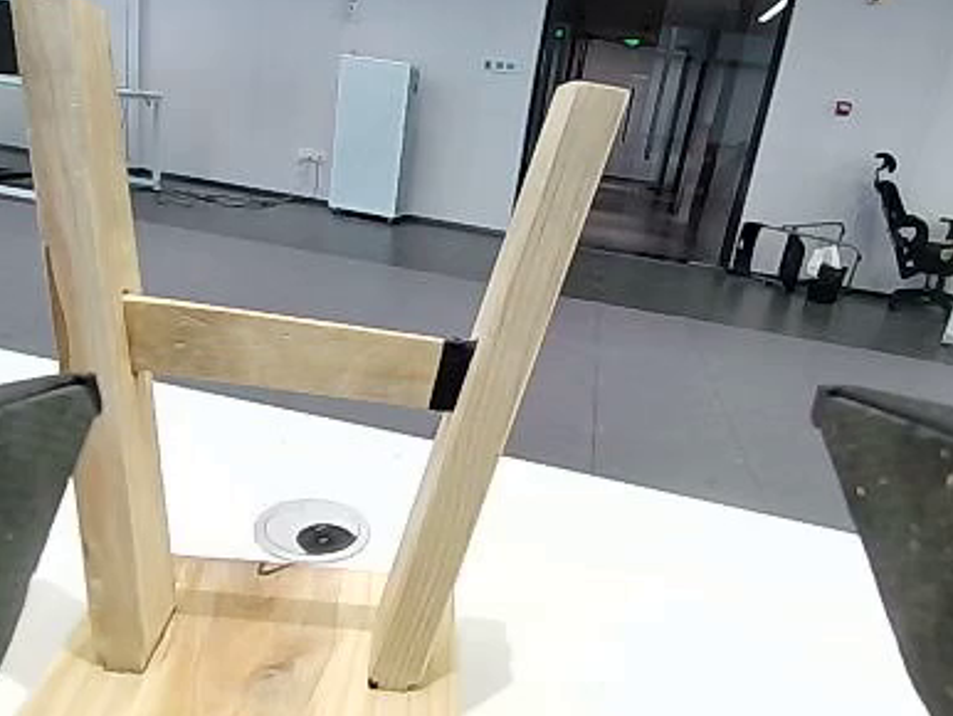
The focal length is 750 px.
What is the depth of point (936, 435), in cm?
7.3
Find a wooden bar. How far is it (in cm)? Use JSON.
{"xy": [583, 114], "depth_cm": 23.9}
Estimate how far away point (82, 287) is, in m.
0.236
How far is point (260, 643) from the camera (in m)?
0.274
